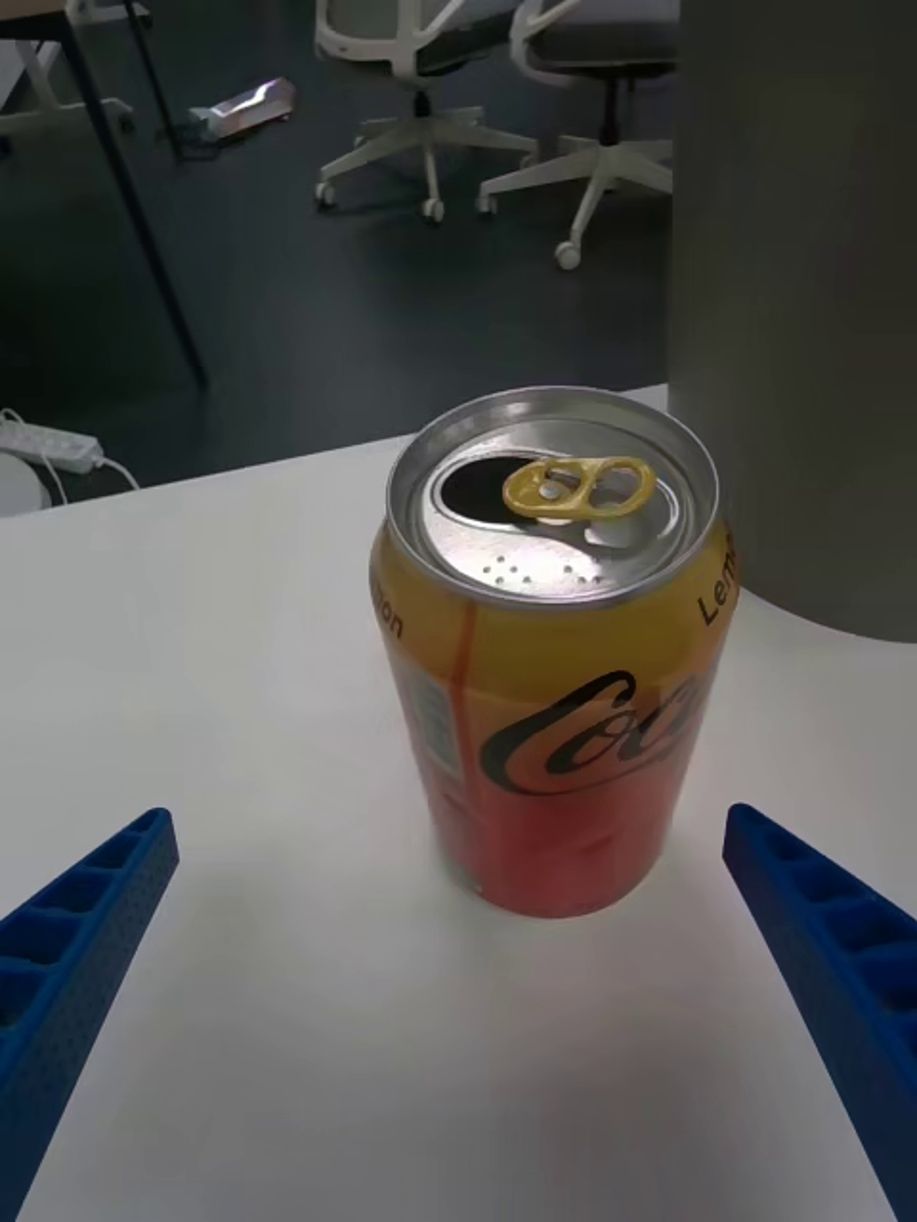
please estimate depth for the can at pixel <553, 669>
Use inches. 4.4
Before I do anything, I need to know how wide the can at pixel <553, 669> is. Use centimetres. 6.0
